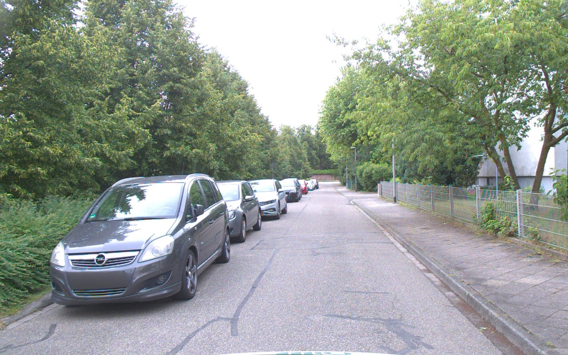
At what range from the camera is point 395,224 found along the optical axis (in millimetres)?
13930

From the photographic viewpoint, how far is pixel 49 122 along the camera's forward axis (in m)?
12.1

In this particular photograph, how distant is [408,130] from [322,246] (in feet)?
13.3

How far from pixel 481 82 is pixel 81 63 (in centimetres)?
963

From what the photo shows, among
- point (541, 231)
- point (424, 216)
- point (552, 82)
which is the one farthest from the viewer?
point (424, 216)

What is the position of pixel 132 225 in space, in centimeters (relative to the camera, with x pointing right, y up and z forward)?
(-196, -62, 602)

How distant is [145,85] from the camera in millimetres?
17327

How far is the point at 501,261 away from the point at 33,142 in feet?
29.0

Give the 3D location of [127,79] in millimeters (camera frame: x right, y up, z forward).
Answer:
(-5866, 3286, 17330)

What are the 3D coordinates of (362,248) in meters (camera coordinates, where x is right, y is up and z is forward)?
(1.56, -1.50, 10.13)

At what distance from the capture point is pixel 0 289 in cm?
602

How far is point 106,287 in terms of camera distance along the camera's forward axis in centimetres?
538

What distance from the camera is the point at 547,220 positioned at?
8248mm

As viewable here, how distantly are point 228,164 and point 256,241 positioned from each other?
10.0 m

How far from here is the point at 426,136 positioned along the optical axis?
1212 centimetres

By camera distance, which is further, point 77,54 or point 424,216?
point 424,216

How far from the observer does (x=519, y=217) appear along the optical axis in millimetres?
9406

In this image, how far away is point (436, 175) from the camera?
73.6ft

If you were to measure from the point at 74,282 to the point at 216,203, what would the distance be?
332cm

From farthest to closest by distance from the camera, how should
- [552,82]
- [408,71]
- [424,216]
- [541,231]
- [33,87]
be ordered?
[424,216] → [408,71] → [552,82] → [33,87] → [541,231]

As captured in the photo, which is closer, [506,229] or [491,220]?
[506,229]

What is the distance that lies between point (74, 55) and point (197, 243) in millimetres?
5412

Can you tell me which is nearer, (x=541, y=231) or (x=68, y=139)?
(x=541, y=231)
